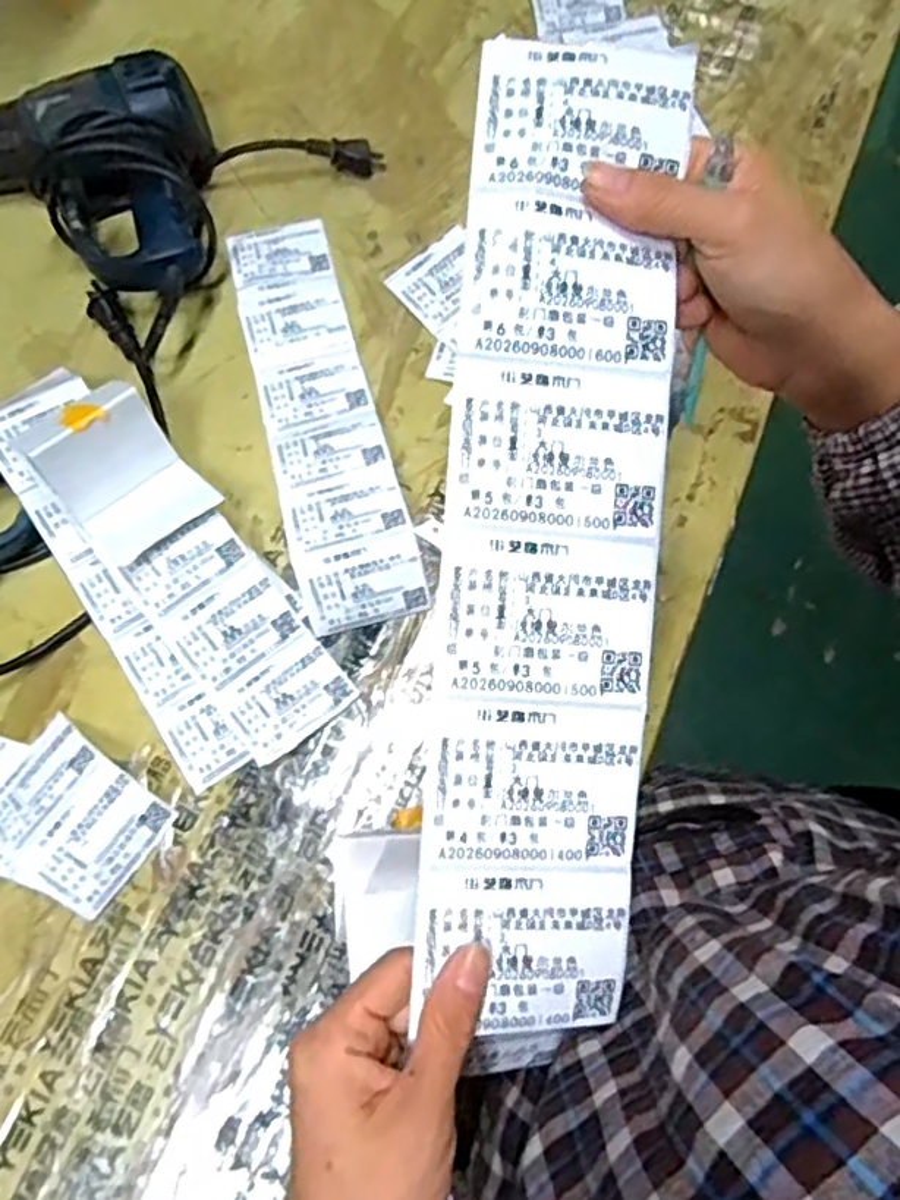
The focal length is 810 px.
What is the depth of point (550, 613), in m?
0.303
